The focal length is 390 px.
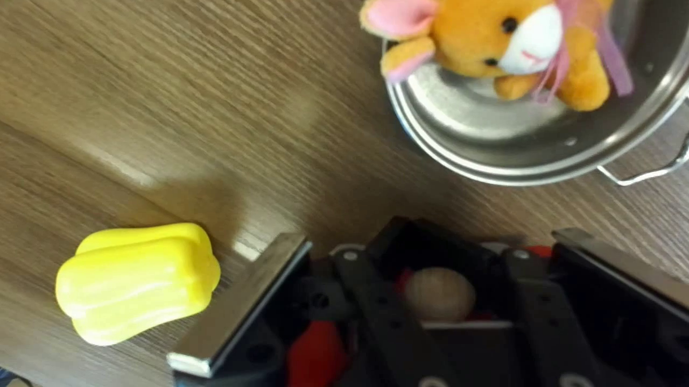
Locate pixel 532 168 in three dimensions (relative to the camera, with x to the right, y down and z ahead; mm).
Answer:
(71, -10, 150)

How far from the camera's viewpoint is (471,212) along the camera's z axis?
178 mm

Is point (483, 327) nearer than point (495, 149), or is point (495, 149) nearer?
point (483, 327)

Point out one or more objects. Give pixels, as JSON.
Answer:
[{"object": "round wooden knob", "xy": [438, 294]}]

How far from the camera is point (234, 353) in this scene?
0.084 metres

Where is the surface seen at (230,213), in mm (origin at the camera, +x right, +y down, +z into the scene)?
(-54, 8, 185)

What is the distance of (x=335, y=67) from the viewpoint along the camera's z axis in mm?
154

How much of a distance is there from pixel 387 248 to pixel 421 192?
0.162 feet

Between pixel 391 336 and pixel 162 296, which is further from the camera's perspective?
pixel 162 296

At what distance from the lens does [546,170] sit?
15.0cm

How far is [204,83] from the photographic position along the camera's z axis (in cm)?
15.9

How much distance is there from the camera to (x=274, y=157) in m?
0.172

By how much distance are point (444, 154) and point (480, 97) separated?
0.027 meters

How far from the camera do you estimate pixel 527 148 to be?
156mm

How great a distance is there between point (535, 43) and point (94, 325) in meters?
0.188

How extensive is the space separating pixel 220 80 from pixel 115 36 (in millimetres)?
42

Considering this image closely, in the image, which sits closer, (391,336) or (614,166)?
(391,336)

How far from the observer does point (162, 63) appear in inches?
6.17
